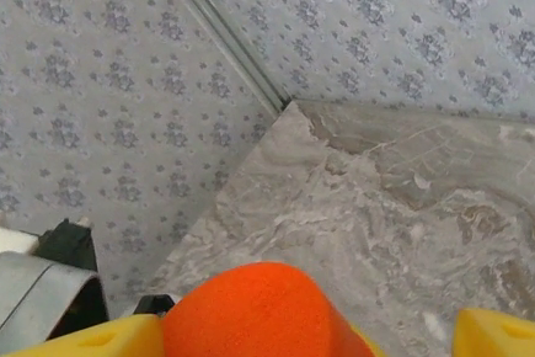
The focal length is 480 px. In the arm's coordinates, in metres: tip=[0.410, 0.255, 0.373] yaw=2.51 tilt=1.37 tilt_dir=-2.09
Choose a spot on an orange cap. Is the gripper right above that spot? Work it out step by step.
Orange cap: pixel (265, 350)
Spot straight below the gripper: (308, 335)
Offset right in the picture ≈ -0.003 m
Offset up in the picture ≈ -0.006 m
Picture right, in the arm's axes = (cos(yaw), sin(yaw)) = (cos(2.51), sin(2.51)) = (-0.807, 0.590)
Picture up, in the arm's axes = (-sin(yaw), cos(yaw)) = (-0.590, -0.807)
Move = offset right · picture right + offset up · picture up = -0.003 · (-0.807, 0.590) + (-0.006) · (-0.590, -0.807) = (0.006, 0.003) m
New position = tip + move = (0.410, 0.255) + (0.006, 0.003) = (0.416, 0.258) m
Distance to move = √(0.006² + 0.003²) = 0.007 m
Lined up (within 0.02 m)? 0.007 < 0.02, so yes
